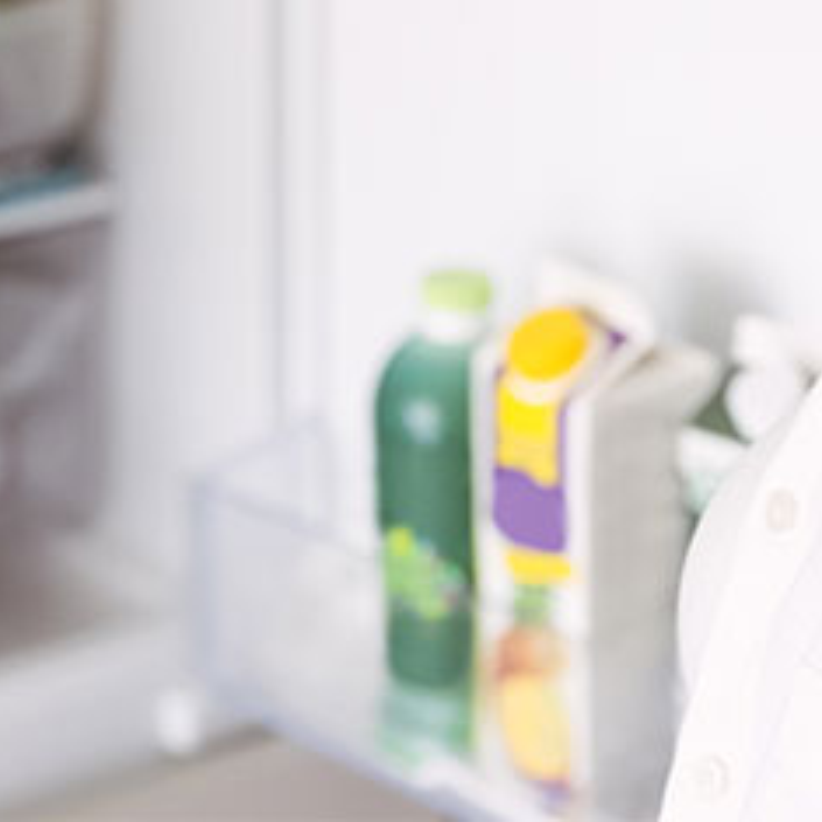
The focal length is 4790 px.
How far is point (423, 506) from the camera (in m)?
2.140
